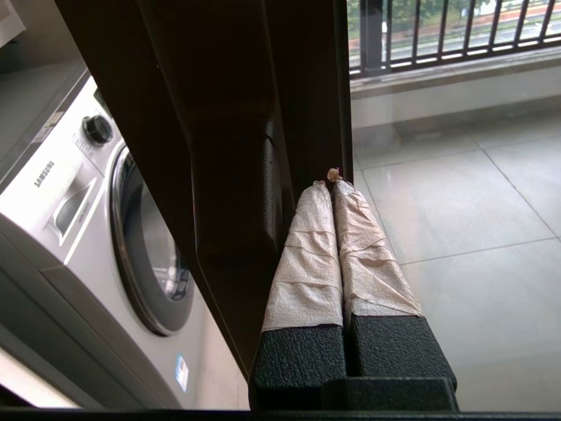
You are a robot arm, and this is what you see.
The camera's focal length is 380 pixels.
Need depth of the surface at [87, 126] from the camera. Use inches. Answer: 28.3 inches
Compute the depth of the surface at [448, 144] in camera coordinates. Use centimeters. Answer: 197.7 centimeters
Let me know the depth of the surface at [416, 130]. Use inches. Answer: 81.5 inches
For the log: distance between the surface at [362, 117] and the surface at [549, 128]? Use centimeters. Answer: 99.1 centimeters
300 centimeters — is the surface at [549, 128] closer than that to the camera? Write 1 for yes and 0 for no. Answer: 1
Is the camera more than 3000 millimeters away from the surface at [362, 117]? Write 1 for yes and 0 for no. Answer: 0
